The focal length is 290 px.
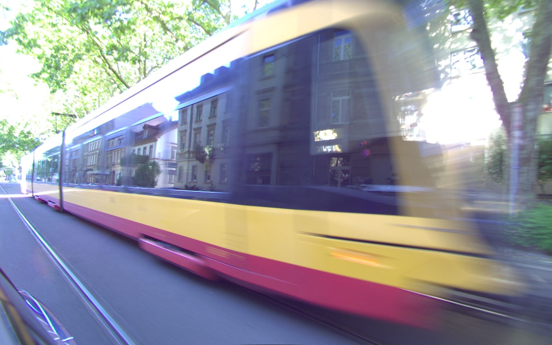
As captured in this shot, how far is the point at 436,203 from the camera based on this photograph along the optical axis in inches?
73.3

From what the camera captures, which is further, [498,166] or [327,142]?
[327,142]

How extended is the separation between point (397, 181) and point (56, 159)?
13829 millimetres

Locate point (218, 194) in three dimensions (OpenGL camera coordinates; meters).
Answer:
(-0.60, -0.26, -3.25)

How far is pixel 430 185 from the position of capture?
6.20 ft

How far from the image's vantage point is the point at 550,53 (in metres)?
1.60

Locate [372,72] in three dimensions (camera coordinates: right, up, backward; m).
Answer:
(0.71, 0.68, -2.03)

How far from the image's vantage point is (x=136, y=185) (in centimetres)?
527

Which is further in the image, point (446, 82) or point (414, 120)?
point (446, 82)

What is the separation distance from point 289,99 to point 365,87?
0.70 metres

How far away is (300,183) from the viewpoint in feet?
8.19

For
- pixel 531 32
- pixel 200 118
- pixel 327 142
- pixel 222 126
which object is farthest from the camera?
pixel 222 126

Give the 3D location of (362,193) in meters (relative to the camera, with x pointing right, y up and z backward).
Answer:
(0.67, -0.16, -2.12)

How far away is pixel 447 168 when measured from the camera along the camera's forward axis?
182 cm

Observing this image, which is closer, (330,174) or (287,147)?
(330,174)

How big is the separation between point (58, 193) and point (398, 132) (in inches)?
506

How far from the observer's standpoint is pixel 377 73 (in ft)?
6.74

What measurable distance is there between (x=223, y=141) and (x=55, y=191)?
328 inches

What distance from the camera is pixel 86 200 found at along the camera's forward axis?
7.76m

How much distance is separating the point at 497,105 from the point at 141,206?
4.93 metres

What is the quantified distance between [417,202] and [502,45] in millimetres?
1077

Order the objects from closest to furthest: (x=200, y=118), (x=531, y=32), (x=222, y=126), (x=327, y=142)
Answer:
(x=531, y=32)
(x=327, y=142)
(x=200, y=118)
(x=222, y=126)

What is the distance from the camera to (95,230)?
24.8 ft
